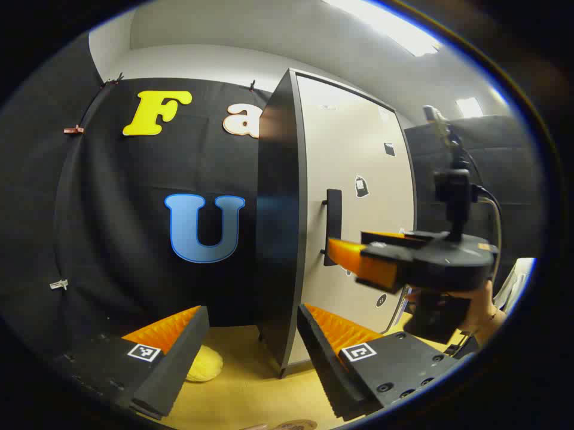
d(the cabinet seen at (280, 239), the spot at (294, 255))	84 millimeters
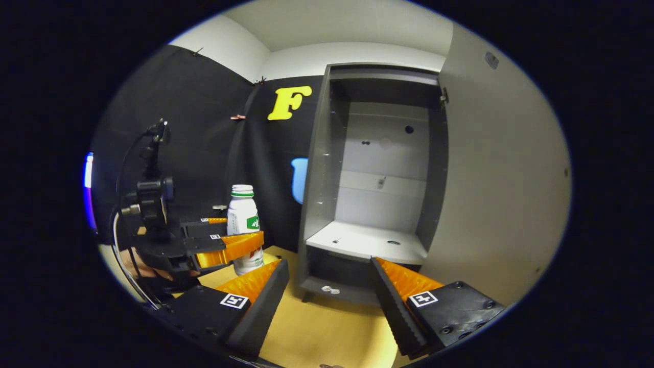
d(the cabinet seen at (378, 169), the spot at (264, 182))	653 millimeters
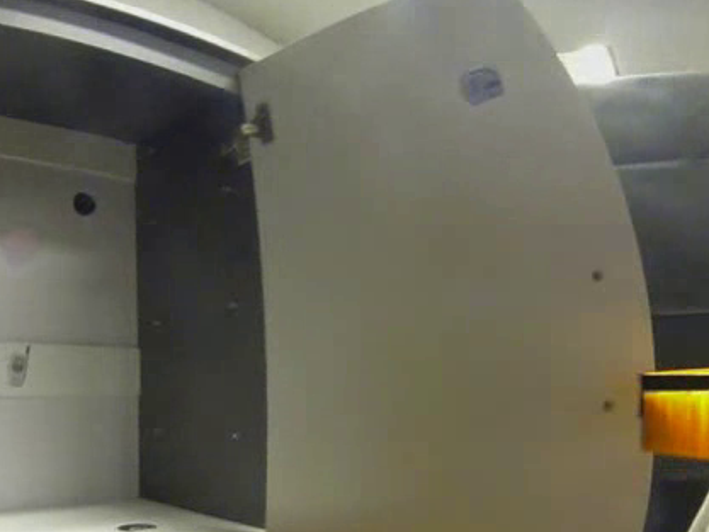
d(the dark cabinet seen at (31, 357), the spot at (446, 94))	604 millimeters
